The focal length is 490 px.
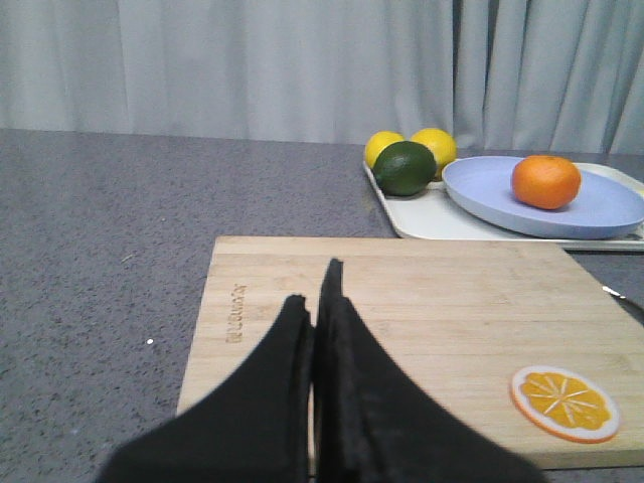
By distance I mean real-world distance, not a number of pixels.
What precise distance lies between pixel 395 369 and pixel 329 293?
3.7 centimetres

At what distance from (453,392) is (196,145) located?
0.590 meters

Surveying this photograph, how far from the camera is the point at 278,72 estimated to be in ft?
2.536

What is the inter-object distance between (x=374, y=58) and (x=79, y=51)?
0.440 m

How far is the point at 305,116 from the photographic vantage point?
2.648 ft

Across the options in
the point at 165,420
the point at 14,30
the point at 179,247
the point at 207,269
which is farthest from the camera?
the point at 14,30

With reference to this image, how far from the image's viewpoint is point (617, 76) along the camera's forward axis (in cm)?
82.0

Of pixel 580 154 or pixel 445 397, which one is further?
pixel 580 154

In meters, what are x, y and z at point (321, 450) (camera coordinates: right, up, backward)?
(0.000, -0.044, -0.094)

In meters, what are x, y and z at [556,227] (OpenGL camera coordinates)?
(0.235, -0.009, -0.499)

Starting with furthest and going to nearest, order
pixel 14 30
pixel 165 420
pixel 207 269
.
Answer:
1. pixel 14 30
2. pixel 207 269
3. pixel 165 420

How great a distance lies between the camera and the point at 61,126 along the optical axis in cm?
78.3

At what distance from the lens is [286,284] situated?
39.0 centimetres

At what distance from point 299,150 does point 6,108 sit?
45.3cm

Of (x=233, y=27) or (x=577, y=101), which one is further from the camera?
(x=577, y=101)

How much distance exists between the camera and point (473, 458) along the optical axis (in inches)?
2.38

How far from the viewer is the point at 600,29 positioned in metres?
0.783

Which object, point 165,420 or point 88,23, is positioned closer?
point 165,420

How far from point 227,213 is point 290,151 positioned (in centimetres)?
25.5

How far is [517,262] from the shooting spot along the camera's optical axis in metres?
0.450

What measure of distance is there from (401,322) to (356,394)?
28.7cm

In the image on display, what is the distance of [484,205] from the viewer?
530mm

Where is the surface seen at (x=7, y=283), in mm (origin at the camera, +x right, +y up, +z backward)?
(-253, -51, -399)
